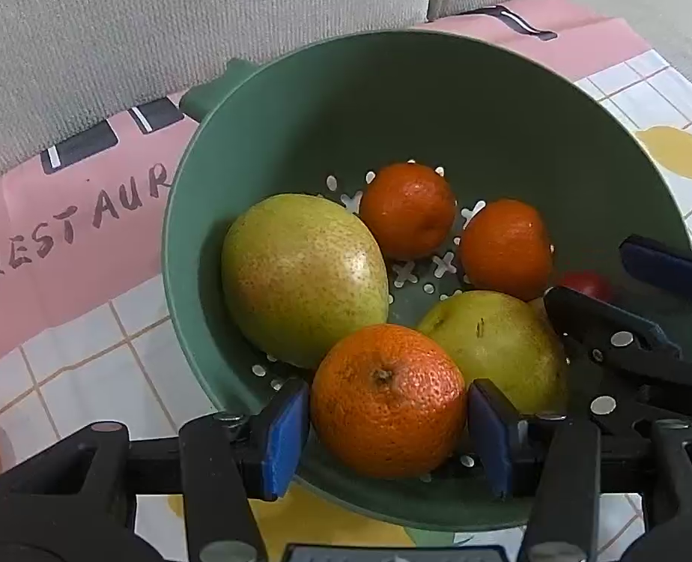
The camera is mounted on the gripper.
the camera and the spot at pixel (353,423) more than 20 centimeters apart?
no

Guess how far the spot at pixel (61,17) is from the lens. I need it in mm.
Approximately 245 millimeters.

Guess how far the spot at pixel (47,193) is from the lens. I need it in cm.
About 25.6 centimeters.

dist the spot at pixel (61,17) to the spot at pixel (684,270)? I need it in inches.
About 12.3 inches.

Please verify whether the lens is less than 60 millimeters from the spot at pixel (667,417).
no

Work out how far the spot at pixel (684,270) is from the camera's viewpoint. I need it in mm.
Depth: 171 millimeters.

